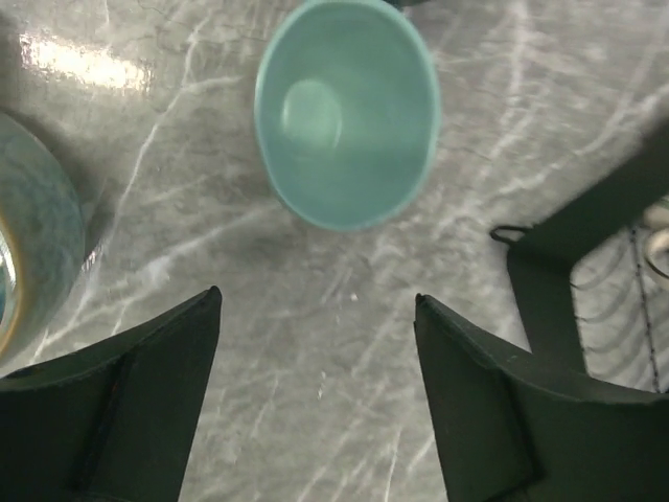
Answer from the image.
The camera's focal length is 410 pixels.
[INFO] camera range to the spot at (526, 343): 34.8 cm
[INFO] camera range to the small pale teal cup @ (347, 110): 22.6 cm
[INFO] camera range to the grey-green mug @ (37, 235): 12.9 cm
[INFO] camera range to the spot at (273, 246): 23.8 cm
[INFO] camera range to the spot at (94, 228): 20.1 cm
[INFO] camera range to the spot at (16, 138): 13.8 cm
